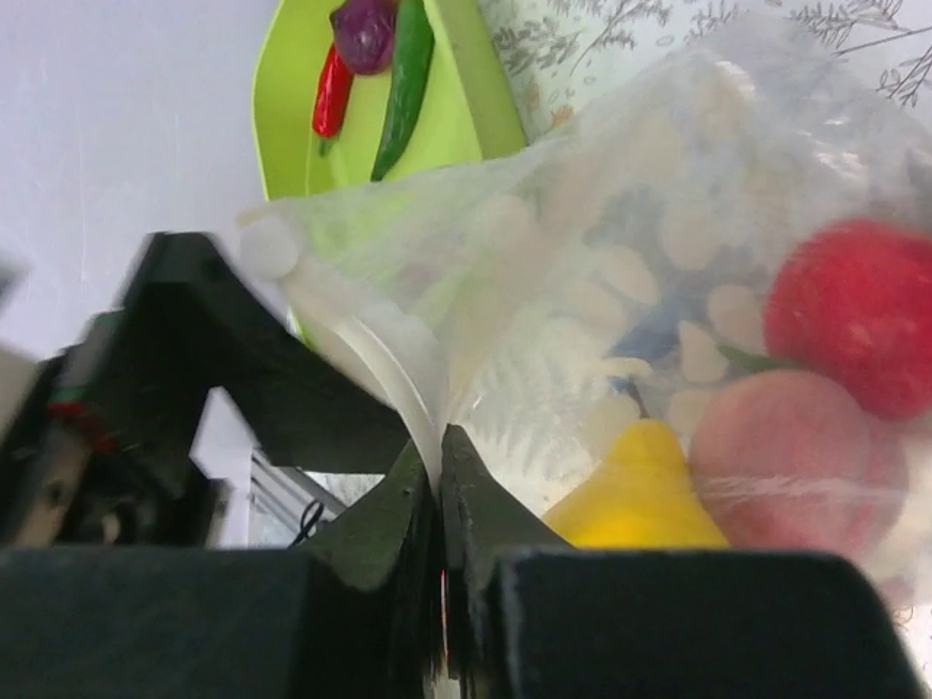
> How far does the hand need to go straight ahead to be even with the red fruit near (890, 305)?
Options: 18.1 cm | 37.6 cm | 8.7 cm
8.7 cm
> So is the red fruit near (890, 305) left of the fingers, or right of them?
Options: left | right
right
